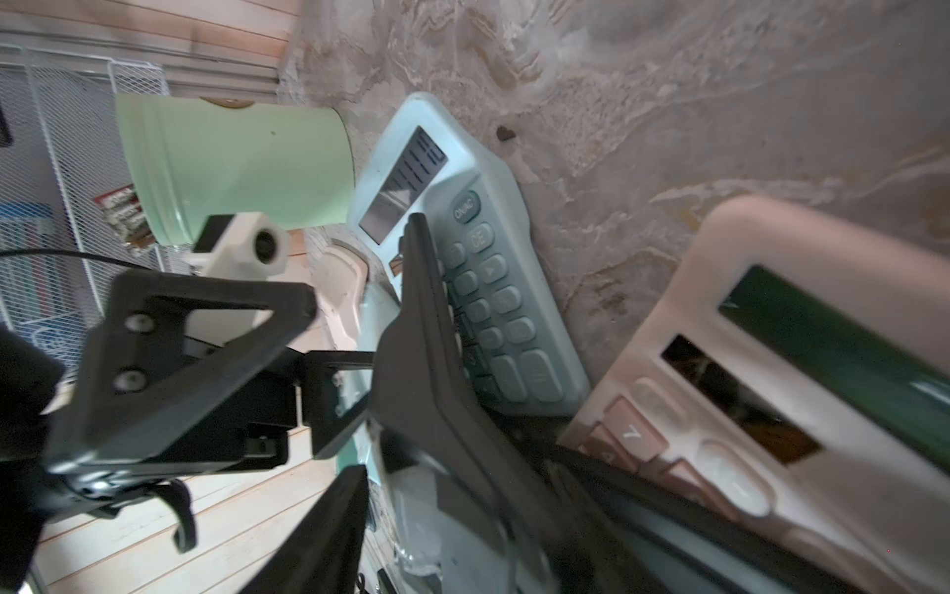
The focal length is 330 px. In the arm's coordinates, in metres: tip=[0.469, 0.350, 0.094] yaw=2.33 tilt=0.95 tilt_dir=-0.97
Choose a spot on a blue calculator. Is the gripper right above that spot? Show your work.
Blue calculator: pixel (430, 172)
Going straight down, the gripper lands at: (570, 410)
Gap right in the picture ≈ -0.081 m
Gap up in the picture ≈ 0.078 m
Picture right, in the arm's axes = (cos(yaw), sin(yaw)) = (cos(2.33), sin(2.33)) = (-0.688, 0.725)
Picture up, in the arm's axes = (-sin(yaw), cos(yaw)) = (-0.725, -0.688)
Move = gap right × picture right + gap up × picture up = -0.081 × (-0.688, 0.725) + 0.078 × (-0.725, -0.688) = (-0.001, -0.112) m
New position = tip + move = (0.469, 0.350) + (-0.001, -0.112) = (0.468, 0.238) m
Distance to move = √((-0.001)² + (-0.112)²) = 0.112 m
Lined up (within 0.02 m)? 0.112 ≥ 0.02, so no
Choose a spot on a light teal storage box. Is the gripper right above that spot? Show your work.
Light teal storage box: pixel (215, 159)
Going straight down, the gripper lands at: (570, 410)
Gap right in the picture ≈ -0.260 m
Gap up in the picture ≈ 0.084 m
Picture right, in the arm's axes = (cos(yaw), sin(yaw)) = (cos(2.33), sin(2.33)) = (-0.688, 0.725)
Picture up, in the arm's axes = (-sin(yaw), cos(yaw)) = (-0.725, -0.688)
Move = gap right × picture right + gap up × picture up = -0.260 × (-0.688, 0.725) + 0.084 × (-0.725, -0.688) = (0.118, -0.246) m
New position = tip + move = (0.469, 0.350) + (0.118, -0.246) = (0.587, 0.104) m
Distance to move = √(0.118² + (-0.246)²) = 0.273 m
Lined up (within 0.02 m)? 0.273 ≥ 0.02, so no
